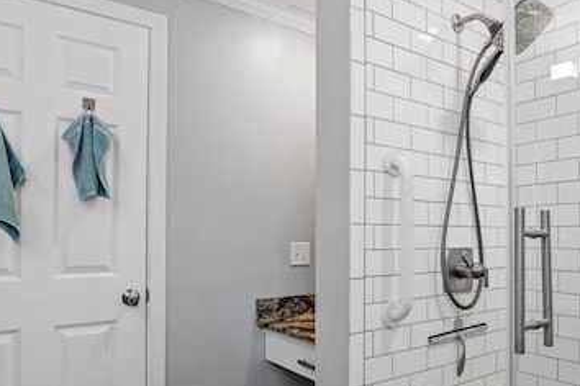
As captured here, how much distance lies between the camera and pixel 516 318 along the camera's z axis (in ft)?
2.55

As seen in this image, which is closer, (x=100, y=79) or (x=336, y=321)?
(x=336, y=321)

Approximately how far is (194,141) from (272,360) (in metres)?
1.14

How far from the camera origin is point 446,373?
1.42 metres

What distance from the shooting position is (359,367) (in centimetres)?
125

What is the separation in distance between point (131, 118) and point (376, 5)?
1.16 meters

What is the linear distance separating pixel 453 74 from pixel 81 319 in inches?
68.7

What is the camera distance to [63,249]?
1.86 metres

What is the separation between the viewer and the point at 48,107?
189cm

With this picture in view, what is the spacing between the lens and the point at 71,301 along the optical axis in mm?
1840

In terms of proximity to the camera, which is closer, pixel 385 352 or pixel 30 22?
pixel 385 352

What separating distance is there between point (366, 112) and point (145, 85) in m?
1.14

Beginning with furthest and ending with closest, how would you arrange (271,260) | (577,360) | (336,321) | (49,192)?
(271,260) > (49,192) > (336,321) > (577,360)

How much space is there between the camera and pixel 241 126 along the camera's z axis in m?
2.27

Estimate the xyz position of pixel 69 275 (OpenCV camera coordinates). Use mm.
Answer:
(-871, 351, 1857)

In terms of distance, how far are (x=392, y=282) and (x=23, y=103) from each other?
154 cm

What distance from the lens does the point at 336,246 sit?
1336 millimetres

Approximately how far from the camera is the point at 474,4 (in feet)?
5.07

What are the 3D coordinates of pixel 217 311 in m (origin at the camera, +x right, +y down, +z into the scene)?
(-0.34, 0.59, 2.11)

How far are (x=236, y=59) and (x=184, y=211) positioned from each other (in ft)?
2.64

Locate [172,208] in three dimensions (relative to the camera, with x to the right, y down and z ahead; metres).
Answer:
(-0.52, 0.09, 2.08)

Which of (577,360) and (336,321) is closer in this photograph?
(577,360)

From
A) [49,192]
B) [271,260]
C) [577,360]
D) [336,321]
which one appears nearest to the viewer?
[577,360]
